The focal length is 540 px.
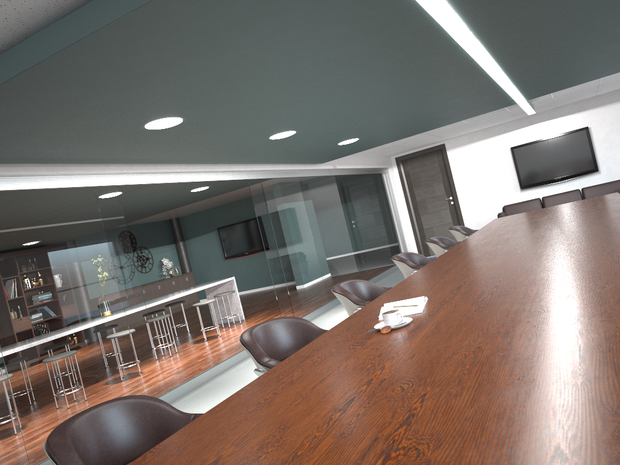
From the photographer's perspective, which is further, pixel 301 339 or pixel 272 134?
pixel 272 134

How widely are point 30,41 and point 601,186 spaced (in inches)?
347

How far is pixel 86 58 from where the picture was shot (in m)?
2.20

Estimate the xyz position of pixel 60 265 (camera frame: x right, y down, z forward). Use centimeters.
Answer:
(-180, 24, 387)

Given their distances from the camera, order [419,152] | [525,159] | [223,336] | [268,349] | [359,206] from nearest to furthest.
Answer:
[268,349]
[223,336]
[359,206]
[525,159]
[419,152]

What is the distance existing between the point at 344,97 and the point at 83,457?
3.13 m

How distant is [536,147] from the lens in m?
9.68

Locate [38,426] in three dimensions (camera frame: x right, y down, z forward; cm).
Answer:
(-176, 126, 348)

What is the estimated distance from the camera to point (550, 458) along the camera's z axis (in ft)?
2.68

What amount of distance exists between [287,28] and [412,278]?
1.59m

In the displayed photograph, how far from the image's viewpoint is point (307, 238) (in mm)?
7276

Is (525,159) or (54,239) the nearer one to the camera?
(54,239)

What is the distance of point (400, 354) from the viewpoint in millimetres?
1599

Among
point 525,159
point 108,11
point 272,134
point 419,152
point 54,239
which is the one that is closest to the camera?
point 108,11

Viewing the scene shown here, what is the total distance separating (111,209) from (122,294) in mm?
706

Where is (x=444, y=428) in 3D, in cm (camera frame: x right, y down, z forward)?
(25, 37, 102)

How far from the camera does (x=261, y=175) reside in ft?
21.5

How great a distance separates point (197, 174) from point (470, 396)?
15.3 ft

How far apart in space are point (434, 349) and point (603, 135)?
9290 mm

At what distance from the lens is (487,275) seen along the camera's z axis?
264cm

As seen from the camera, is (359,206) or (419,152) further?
(419,152)

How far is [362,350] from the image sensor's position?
5.78 ft

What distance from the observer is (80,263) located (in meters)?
4.03
